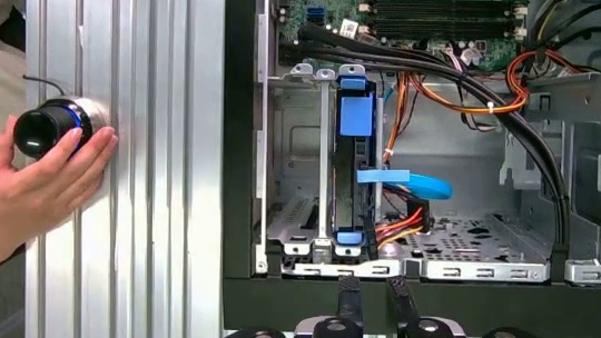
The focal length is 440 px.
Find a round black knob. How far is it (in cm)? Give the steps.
Location: (41, 127)
Endpoints: (27, 111), (55, 143)
Span in pixels = √((55 − 27)² + (143 − 111)²) = 43 px
Actual span ≈ 3.9 cm
Depth = focal length × actual span ÷ span in pixels = 440 × 3.9 ÷ 43 = 39.9 cm
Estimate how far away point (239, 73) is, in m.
0.282
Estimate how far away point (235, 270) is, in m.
0.286
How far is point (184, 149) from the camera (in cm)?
46.2
